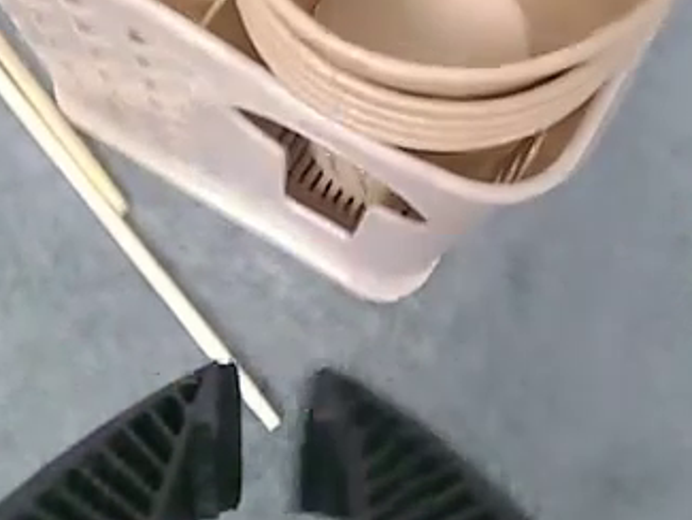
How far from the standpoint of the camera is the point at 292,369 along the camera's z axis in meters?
0.318

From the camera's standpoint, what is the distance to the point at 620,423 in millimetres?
324

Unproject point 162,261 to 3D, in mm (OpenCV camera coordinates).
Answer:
(-62, 0, 321)

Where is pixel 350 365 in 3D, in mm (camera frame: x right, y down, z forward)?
(1, 35, 320)

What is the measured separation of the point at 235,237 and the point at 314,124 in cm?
15.5

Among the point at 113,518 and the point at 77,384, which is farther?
the point at 77,384

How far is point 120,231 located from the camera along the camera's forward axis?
0.320 meters

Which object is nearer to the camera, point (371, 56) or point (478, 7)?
point (371, 56)

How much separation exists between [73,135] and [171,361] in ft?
0.276

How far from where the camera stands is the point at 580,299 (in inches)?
13.00

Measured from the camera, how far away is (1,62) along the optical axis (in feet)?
1.072

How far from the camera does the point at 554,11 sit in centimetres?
20.1

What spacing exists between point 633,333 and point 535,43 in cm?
15.0

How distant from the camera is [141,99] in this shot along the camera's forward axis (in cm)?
24.5

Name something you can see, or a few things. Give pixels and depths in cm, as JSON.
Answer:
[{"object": "basket", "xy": [147, 79], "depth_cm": 22.3}]

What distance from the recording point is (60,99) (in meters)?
0.322

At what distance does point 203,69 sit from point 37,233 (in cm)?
15.8
